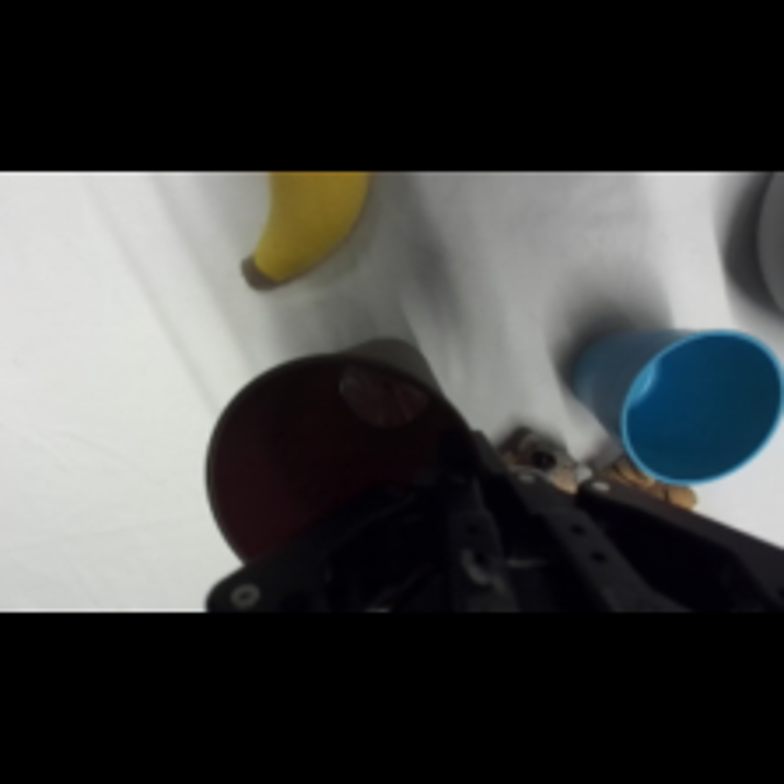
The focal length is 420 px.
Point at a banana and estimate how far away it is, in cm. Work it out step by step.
Location: (306, 222)
Edge pixels: (269, 217), (342, 240)
Span in pixels = sqrt((342 - 269)^2 + (240 - 217)^2) = 77 px
Actual span: about 4.1 cm
Distance from the camera = focal length * actual span / span in pixels = 420 * 4.1 / 77 = 22.4 cm
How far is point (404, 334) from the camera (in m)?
0.275
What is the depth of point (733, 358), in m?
0.222
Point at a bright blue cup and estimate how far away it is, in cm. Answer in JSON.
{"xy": [701, 407], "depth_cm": 25.1}
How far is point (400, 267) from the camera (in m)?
0.264
